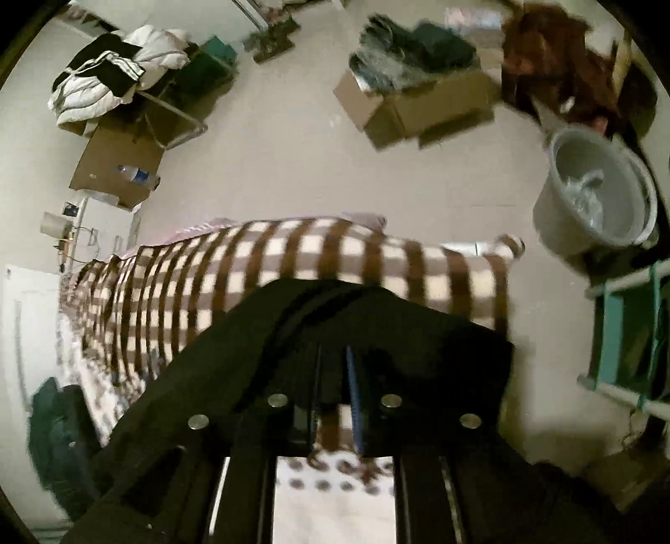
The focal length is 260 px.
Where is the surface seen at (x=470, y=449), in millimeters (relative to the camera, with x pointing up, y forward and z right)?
(-47, 54, 38)

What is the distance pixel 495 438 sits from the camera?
0.056 meters

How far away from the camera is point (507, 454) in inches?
1.91

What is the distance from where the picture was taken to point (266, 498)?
1.71 inches

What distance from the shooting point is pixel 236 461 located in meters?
0.052

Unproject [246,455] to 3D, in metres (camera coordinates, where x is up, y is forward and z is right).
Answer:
(-0.046, 0.055, -0.023)

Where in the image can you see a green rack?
[628, 335]

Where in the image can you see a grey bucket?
[593, 192]

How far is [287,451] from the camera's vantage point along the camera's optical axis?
63 mm

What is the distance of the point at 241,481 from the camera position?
0.150 ft

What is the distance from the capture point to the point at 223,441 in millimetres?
64

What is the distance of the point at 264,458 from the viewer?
5.5cm

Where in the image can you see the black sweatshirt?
(376, 330)
